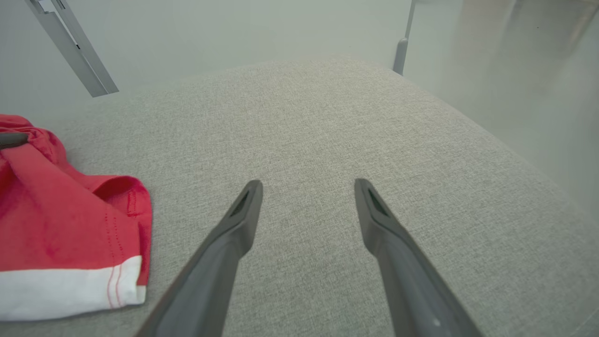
farther-by the surface at <374, 68> vs the surface at <241, 151> - 15 cm
farther-by the surface at <352, 148> vs the surface at <181, 208> - 4 cm
farther-by the surface at <164, 278> vs the surface at <223, 295> - 8 cm
distance the surface at <164, 278> to the surface at <181, 208> - 5 cm
the surface at <133, 283> depth from viewpoint - 14 cm
est. distance the surface at <374, 68> to the surface at <352, 148> - 22 cm
